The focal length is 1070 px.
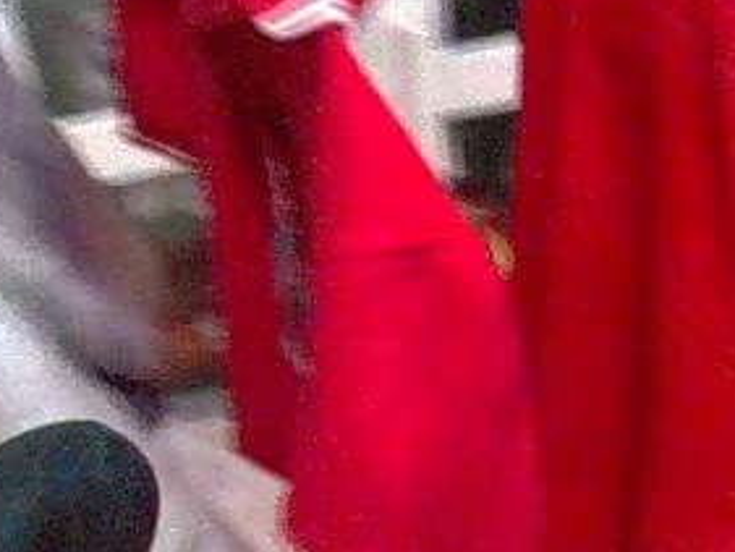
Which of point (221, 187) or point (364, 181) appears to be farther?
point (221, 187)

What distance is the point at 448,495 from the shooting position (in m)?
0.374

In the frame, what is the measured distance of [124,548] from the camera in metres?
0.091

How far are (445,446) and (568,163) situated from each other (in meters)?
0.140

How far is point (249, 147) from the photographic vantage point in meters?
0.466

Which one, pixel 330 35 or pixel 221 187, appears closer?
pixel 330 35

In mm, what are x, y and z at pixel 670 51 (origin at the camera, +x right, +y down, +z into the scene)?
(110, -80, 393)

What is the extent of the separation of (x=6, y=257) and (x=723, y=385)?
26.5cm

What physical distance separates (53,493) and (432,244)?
26.9 centimetres

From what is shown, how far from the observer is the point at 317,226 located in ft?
1.156

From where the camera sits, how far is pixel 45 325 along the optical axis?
1.113 ft

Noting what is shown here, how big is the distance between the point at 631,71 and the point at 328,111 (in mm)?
135

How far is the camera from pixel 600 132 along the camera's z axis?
42.9 centimetres

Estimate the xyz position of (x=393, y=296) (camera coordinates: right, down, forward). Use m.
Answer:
(0.008, 0.008, 0.347)

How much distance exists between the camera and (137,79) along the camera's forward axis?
556 millimetres

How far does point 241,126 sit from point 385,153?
0.457 ft

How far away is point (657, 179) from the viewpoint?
1.349 feet

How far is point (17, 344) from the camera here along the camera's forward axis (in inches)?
12.73

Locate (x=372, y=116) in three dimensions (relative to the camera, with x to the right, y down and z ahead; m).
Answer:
(0.002, -0.049, 0.338)

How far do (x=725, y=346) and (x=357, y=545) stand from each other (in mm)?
160
